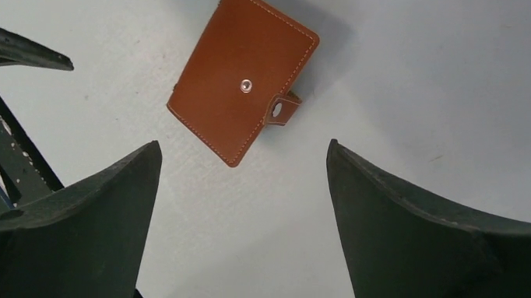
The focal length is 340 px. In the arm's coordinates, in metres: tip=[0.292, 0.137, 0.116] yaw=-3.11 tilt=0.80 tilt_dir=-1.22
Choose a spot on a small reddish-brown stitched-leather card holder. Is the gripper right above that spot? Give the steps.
Small reddish-brown stitched-leather card holder: pixel (233, 97)
Where the gripper would land: (278, 120)
Error right in the image ≈ -0.032 m
Error up in the image ≈ 0.014 m
Image right, in the arm's axes = (cos(yaw), sin(yaw)) = (cos(-3.11), sin(-3.11)) = (-1.000, -0.032)
Image up, in the arm's axes = (-sin(yaw), cos(yaw)) = (0.032, -1.000)
Move = error right * image right + error up * image up = -0.032 * (-1.000, -0.032) + 0.014 * (0.032, -1.000) = (0.032, -0.013) m
Target = tip + move = (0.292, 0.137) + (0.032, -0.013) = (0.324, 0.124) m
Length of the move = sqrt(0.032^2 + (-0.013)^2) = 0.035 m
Lined up (within 0.02 m)? 0.035 >= 0.02, so no
